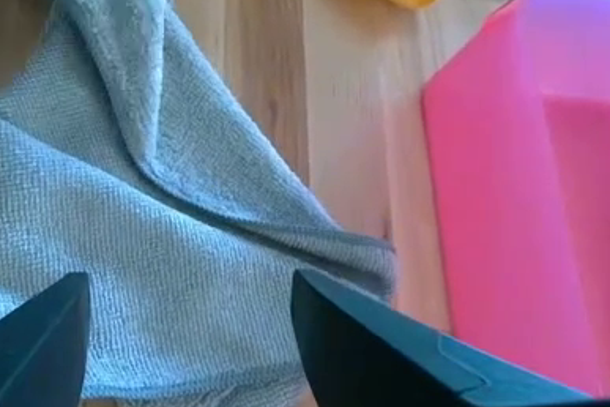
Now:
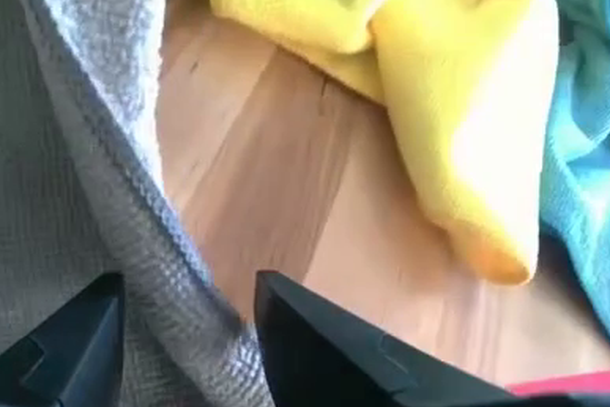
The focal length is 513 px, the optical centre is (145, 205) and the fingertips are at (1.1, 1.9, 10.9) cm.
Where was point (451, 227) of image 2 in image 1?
out of view
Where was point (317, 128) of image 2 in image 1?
out of view
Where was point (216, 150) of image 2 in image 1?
[223, 26]
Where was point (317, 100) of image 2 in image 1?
out of view
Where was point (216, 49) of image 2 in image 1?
out of view
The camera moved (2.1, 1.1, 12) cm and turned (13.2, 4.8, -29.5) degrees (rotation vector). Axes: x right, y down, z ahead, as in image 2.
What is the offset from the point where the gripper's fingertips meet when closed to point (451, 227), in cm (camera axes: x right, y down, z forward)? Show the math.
Match in image 1: out of view, so can't triangulate
Depth by eye ≈ 18.1 cm
Right of the camera = (x - centre x) × depth / focal length = (451 - 145) × 18.1 / 513 = 10.8 cm
Down from the camera = (y - centre y) × depth / focal length = (227 - 205) × 18.1 / 513 = 0.8 cm
Offset = (right, down, depth) - fingertips = (10.8, 0.8, 18.1) - (1.1, 1.9, 10.9) = (9.7, -1.1, 7.2) cm
Would closing now pinch that exact spot? no
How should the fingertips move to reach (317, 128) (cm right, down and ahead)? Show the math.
Match in image 1: out of view, so can't triangulate
Depth by eye ≈ 18.4 cm
Right of the camera = (x - centre x) × depth / focal length = (317 - 145) × 18.4 / 513 = 6.2 cm
Down from the camera = (y - centre y) × depth / focal length = (128 - 205) × 18.4 / 513 = -2.8 cm
Offset = (right, down, depth) - fingertips = (6.2, -2.8, 18.4) - (1.1, 1.9, 10.9) = (5.1, -4.7, 7.5) cm
Would closing now pinch that exact spot? no
